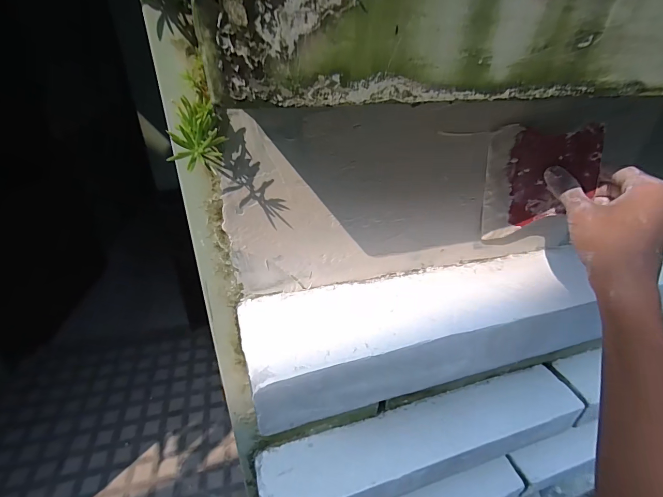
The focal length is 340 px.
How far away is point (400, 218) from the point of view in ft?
1.10

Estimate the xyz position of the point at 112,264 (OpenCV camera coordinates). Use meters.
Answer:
(-1.258, 0.094, 1.962)

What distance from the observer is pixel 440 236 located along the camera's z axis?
37.1 centimetres

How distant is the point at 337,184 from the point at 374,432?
0.41 meters

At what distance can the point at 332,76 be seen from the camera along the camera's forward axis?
155 millimetres

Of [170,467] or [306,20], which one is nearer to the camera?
[306,20]

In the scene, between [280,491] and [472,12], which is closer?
[472,12]

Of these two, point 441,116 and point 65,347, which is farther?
point 65,347

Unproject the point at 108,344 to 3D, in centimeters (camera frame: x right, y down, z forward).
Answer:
(-127.5, 55.2, 195.2)

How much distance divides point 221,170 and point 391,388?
0.25 meters

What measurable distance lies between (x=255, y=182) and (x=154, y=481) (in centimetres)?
171.4

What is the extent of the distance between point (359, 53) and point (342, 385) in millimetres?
254

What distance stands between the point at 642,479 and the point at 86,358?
219.5cm

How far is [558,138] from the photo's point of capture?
0.32 meters

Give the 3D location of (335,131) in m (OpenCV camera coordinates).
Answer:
(0.003, -0.092, 0.270)

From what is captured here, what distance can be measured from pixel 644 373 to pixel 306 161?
0.979ft

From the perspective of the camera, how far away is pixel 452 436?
51.7 cm

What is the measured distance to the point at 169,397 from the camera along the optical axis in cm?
177.3

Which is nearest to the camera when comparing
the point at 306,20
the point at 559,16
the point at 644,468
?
the point at 306,20

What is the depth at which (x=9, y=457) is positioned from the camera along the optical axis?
59.91 inches

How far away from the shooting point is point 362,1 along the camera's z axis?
14.2 cm

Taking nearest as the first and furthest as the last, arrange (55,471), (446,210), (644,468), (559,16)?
(559,16) < (644,468) < (446,210) < (55,471)

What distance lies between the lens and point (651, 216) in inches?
10.82
